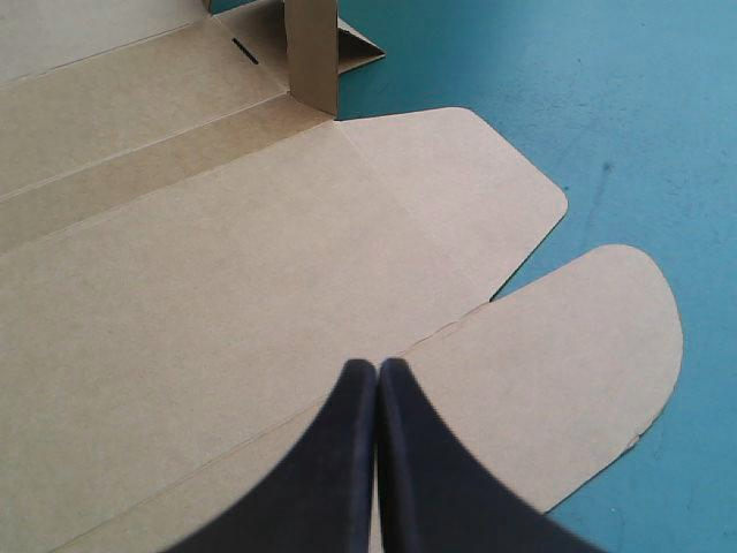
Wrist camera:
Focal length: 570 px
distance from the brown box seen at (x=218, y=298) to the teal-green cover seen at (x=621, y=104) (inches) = 13.4
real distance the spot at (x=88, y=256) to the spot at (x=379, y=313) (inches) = 7.6
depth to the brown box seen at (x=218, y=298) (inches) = 13.4
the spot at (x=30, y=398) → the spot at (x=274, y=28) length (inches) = 16.1
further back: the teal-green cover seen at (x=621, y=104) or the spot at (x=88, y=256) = teal-green cover seen at (x=621, y=104)
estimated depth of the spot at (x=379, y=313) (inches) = 12.8
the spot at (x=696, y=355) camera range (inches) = 11.8
